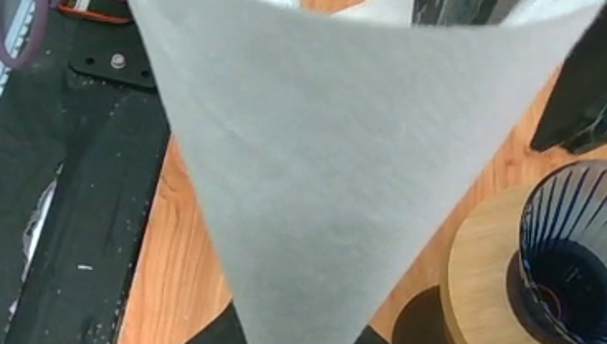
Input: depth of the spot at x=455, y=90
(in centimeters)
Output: approx. 5.9 cm
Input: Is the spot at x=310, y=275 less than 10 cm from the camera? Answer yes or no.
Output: yes
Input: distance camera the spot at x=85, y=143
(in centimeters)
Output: approx. 48.9 cm
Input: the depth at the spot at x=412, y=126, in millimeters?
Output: approx. 61 mm
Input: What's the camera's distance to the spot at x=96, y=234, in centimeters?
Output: approx. 46.3 cm
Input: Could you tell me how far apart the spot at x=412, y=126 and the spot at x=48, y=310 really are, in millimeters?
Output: approx. 420 mm
